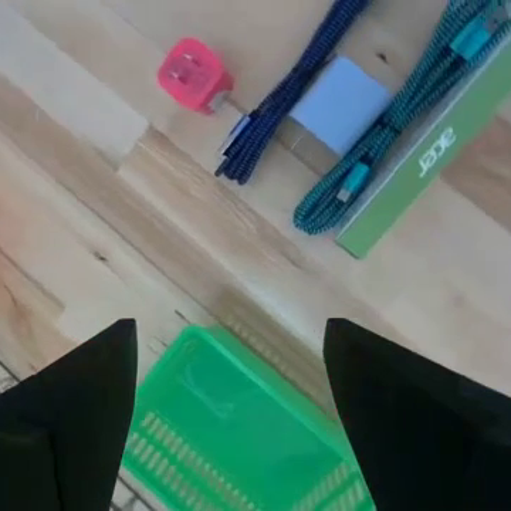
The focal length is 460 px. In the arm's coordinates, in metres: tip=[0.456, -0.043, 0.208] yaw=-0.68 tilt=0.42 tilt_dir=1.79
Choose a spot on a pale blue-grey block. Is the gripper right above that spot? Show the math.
Pale blue-grey block: pixel (339, 104)
Where the gripper would land: (314, 259)
Gap right in the image ≈ 0.016 m
Gap up in the image ≈ 0.094 m
Image right, in the arm's axes = (cos(yaw), sin(yaw)) = (cos(-0.68), sin(-0.68)) = (0.778, -0.629)
Image up, in the arm's axes = (-sin(yaw), cos(yaw)) = (0.629, 0.778)
Move = gap right × image right + gap up × image up = 0.016 × (0.778, -0.629) + 0.094 × (0.629, 0.778) = (0.072, 0.063) m
Target = tip + move = (0.456, -0.043) + (0.072, 0.063) = (0.528, 0.020) m
Length of the move = √(0.072² + 0.063²) = 0.096 m
Lined up (within 0.02 m)? 0.096 ≥ 0.02, so no
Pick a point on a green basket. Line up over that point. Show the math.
Green basket: pixel (232, 425)
Where the gripper would land: (314, 259)
Gap right in the image ≈ -0.057 m
Gap up in the image ≈ -0.125 m
Image right, in the arm's axes = (cos(yaw), sin(yaw)) = (cos(-0.68), sin(-0.68)) = (0.778, -0.629)
Image up, in the arm's axes = (-sin(yaw), cos(yaw)) = (0.629, 0.778)
Move = gap right × image right + gap up × image up = -0.057 × (0.778, -0.629) + (-0.125) × (0.629, 0.778) = (-0.123, -0.061) m
Target = tip + move = (0.456, -0.043) + (-0.123, -0.061) = (0.333, -0.104) m
Length of the move = √((-0.123)² + (-0.061)²) = 0.137 m
Lined up before moving (within 0.02 m)? 0.137 ≥ 0.02, so no
